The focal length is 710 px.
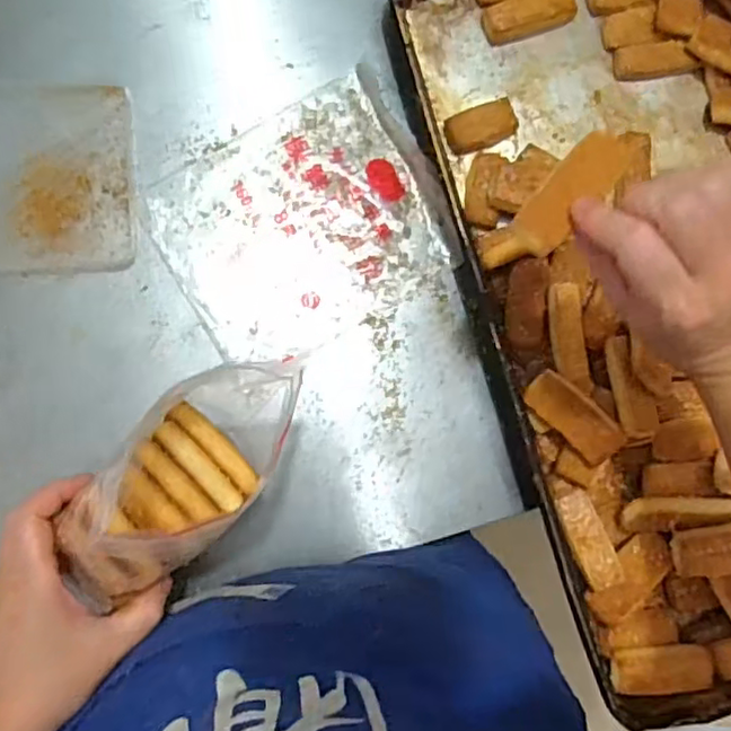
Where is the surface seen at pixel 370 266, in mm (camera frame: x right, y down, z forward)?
(4, -77, 555)

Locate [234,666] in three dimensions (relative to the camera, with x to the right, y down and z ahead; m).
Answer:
(-0.068, 0.155, 0.371)

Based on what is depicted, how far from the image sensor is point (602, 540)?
52.6 cm

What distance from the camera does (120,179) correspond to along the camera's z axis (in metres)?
0.534

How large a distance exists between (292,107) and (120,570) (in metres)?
0.360

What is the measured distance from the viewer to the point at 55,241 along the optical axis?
1.737 ft

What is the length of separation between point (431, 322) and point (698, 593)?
28.8 cm

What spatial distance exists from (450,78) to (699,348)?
0.321 metres

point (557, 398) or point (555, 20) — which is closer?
point (557, 398)

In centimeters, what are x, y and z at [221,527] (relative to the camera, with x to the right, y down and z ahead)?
(-8.5, 9.5, 41.8)

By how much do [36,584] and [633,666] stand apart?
0.417 m

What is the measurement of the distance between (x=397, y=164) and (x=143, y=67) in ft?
0.690

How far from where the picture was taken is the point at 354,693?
0.352 meters

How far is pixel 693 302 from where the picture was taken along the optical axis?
1.073 ft

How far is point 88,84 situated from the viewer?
52.8cm

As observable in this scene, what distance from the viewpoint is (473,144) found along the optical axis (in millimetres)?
552

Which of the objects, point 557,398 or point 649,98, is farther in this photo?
point 649,98

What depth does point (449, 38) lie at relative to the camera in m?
0.565

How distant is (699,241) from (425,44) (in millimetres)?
333

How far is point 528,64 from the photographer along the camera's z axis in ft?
1.885
